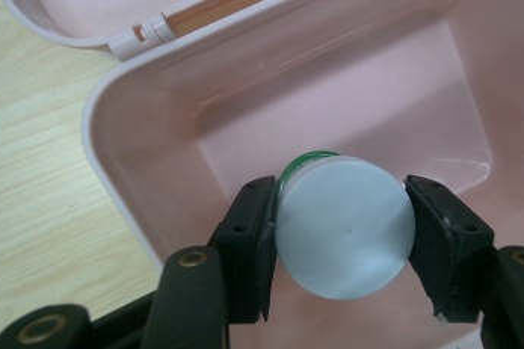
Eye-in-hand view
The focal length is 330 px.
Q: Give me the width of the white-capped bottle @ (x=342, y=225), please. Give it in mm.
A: 39
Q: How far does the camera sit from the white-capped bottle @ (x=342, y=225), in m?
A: 0.092
